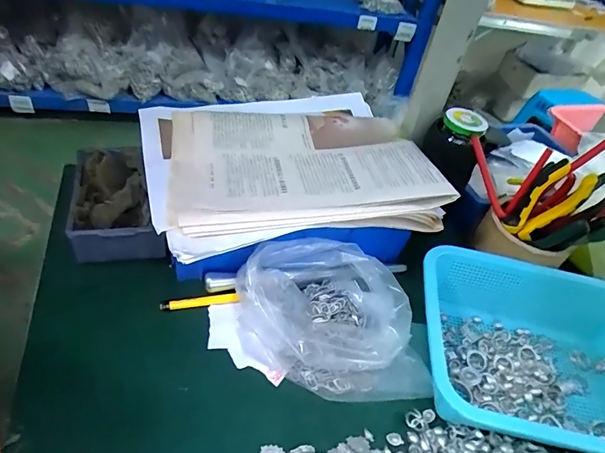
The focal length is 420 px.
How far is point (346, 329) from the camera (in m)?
0.375
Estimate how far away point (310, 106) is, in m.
0.458
